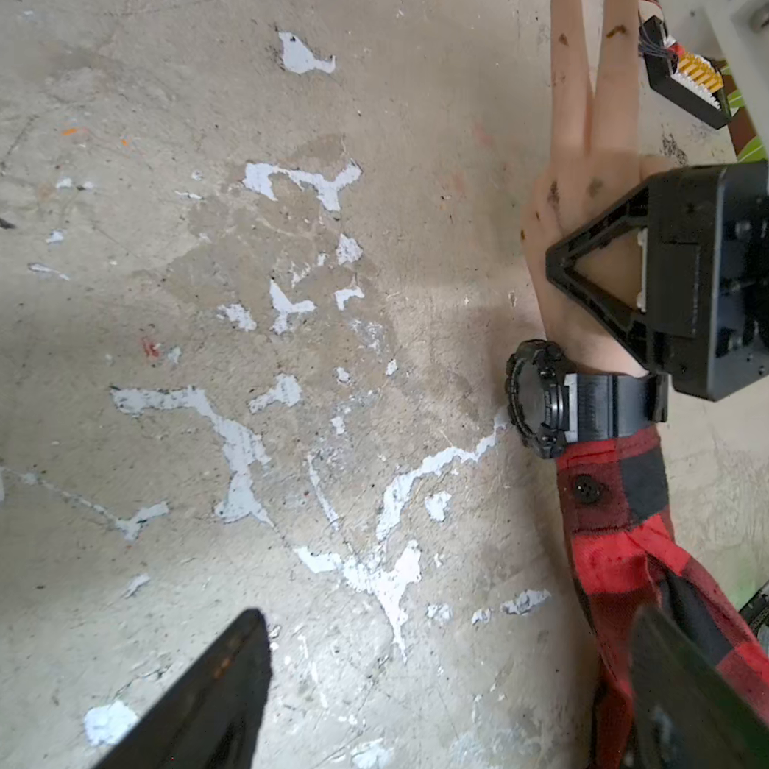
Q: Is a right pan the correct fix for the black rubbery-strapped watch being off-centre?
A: yes
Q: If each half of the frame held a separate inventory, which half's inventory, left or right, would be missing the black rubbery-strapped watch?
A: left
